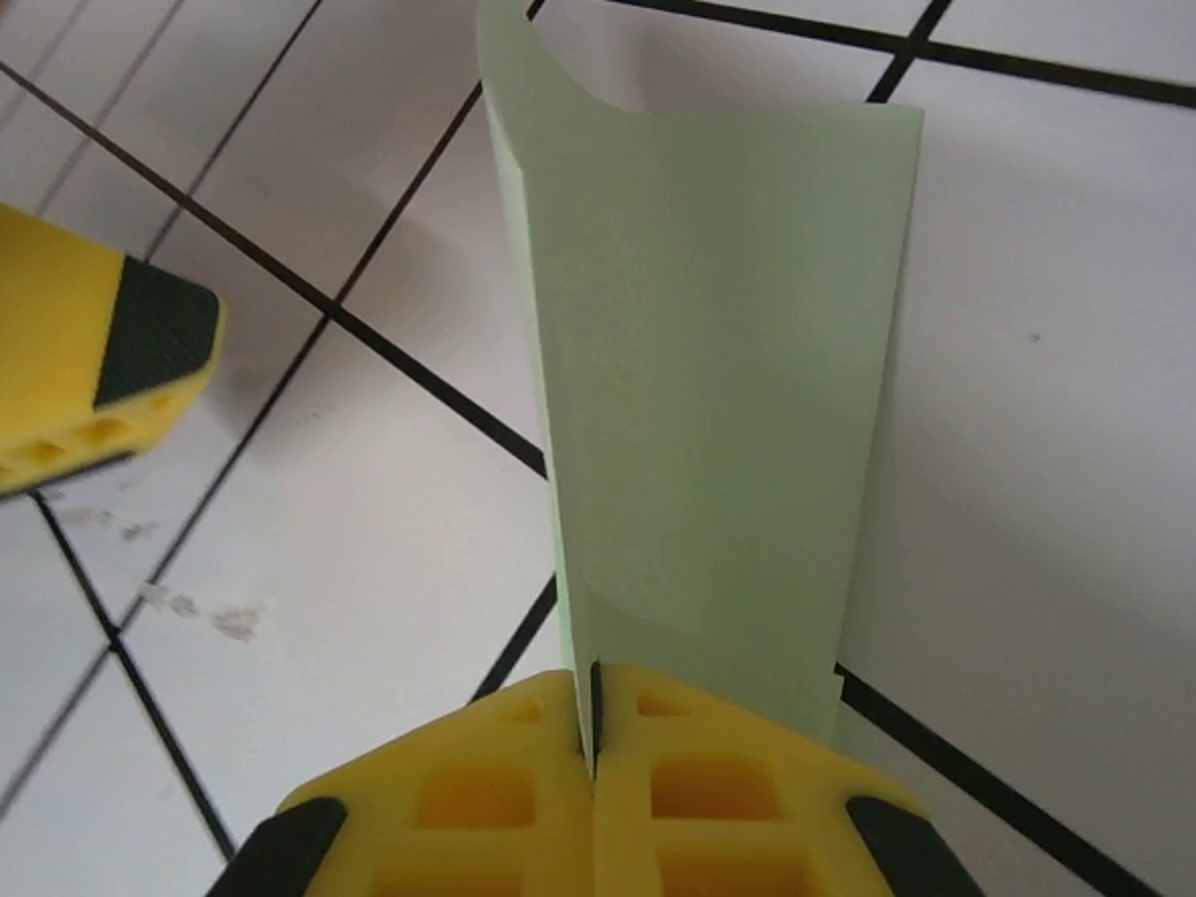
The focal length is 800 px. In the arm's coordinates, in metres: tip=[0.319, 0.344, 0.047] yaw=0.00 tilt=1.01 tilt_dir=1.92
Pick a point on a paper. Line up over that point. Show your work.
Paper: at (709, 391)
Where the gripper would land: (706, 735)
Offset right in the picture ≈ 0.007 m
Offset up in the picture ≈ 0.055 m
Picture right, in the arm's axes = (cos(yaw), sin(yaw)) = (cos(0.00), sin(0.00)) = (1.000, 0.000)
Picture up, in the arm's axes = (-sin(yaw), cos(yaw)) = (0.000, 1.000)
Move = offset right × picture right + offset up × picture up = 0.007 × (1.000, 0.000) + 0.055 × (0.000, 1.000) = (0.007, 0.055) m
New position = tip + move = (0.319, 0.344) + (0.007, 0.055) = (0.326, 0.399) m
Distance to move = √(0.007² + 0.055²) = 0.055 m
Already lined up (within 0.02 m)? 0.055 ≥ 0.02, so no
